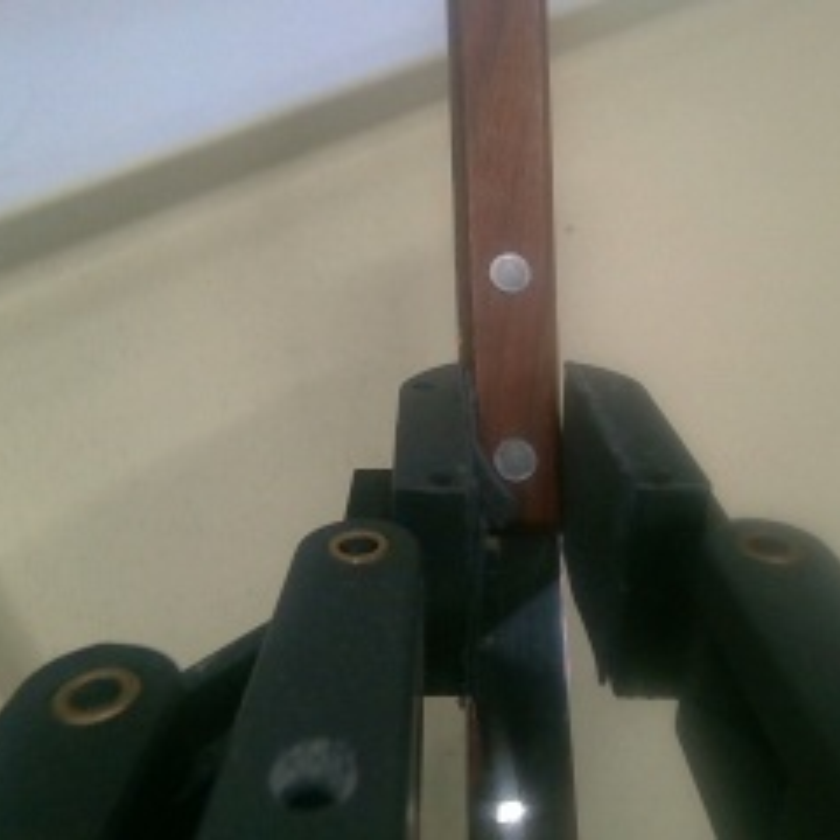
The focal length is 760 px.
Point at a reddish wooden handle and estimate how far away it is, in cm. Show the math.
Pixel: (491, 327)
Edge pixels: (460, 265), (551, 262)
Size in pixels = √((551 - 460)² + (265 - 262)²) = 91 px
Physical size ≈ 1.2 cm
Depth = focal length × physical size / size in pixels = 760 × 1.2 / 91 = 10.0 cm
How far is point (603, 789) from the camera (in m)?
0.13
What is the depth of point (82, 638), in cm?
12.1
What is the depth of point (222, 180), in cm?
16.2
